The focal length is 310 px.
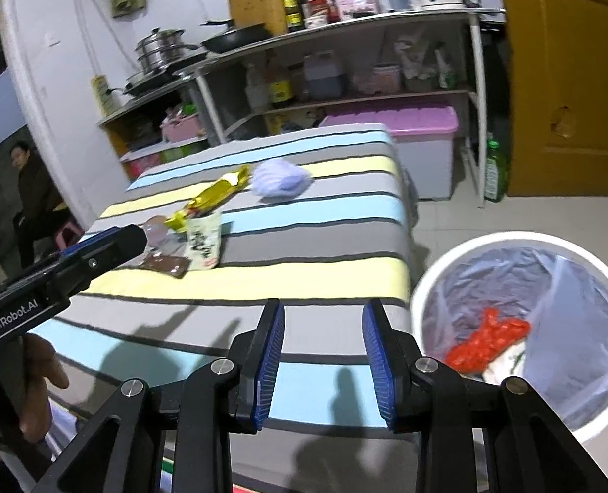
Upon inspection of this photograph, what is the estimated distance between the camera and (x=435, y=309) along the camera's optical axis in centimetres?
28.8

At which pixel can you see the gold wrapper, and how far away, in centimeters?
(214,197), 41.6 centimeters

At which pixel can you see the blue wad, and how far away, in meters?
(281, 180), 0.350 meters

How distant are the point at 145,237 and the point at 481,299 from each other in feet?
1.213

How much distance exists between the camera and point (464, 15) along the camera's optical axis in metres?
0.598

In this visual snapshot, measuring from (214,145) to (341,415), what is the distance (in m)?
1.225

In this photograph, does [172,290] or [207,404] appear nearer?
[207,404]

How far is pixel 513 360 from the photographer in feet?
1.026

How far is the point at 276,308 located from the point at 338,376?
104 millimetres

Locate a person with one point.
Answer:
(29, 183)

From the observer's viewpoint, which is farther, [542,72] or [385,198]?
[542,72]

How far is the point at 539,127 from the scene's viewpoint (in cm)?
78.0

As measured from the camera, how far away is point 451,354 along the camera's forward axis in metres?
0.348

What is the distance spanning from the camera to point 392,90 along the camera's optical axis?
3.581ft

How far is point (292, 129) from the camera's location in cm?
139.7

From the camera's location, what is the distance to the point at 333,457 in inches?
5.78

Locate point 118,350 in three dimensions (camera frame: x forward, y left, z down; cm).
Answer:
(25.5, 18.9, 10.7)

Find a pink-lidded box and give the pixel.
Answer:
[393,121]

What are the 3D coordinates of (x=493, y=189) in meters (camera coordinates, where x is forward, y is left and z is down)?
(0.981, -0.721, -0.210)

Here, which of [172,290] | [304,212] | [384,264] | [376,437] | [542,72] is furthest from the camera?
[542,72]

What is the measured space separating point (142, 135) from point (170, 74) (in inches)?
18.34
